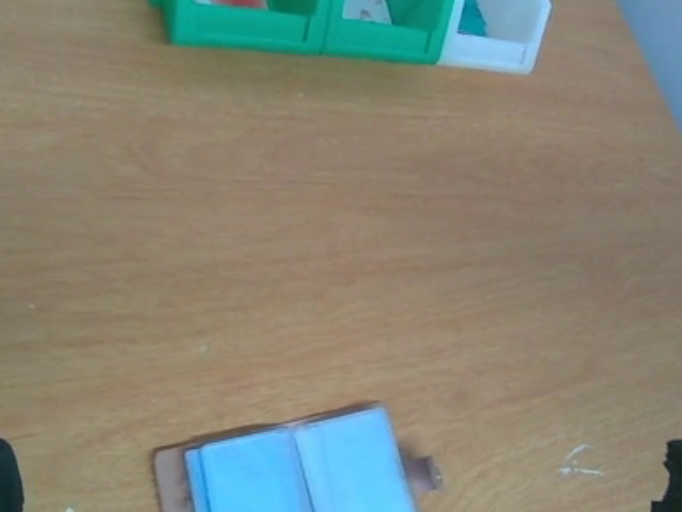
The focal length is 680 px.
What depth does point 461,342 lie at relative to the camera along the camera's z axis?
0.51m

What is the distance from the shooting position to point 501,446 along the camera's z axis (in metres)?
0.49

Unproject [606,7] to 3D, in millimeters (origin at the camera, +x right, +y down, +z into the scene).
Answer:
(337, -315, 856)

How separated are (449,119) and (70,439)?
0.42m

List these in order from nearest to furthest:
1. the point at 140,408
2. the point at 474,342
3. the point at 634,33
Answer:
the point at 140,408
the point at 474,342
the point at 634,33

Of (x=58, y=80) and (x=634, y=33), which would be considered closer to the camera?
(x=58, y=80)

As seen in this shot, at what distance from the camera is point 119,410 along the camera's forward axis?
1.231 feet

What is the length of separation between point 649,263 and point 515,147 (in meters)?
0.18

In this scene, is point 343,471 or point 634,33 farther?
point 634,33

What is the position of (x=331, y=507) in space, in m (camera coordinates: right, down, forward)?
(-0.006, 0.145, 0.397)

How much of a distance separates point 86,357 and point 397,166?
29.0cm

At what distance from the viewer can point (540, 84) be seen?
0.71 metres

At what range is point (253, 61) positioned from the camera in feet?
1.74

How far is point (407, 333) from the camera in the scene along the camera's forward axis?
493mm

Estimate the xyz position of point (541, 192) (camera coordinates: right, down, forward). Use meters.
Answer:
(0.187, -0.059, 0.634)

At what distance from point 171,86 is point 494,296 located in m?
0.30

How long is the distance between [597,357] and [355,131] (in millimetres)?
279

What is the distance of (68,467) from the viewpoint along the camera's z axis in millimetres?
351

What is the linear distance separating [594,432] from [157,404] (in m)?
0.34

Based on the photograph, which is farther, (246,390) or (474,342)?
(474,342)

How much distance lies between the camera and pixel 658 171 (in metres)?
0.75

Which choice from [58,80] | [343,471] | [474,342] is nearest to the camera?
[343,471]

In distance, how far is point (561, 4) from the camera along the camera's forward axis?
0.80 metres
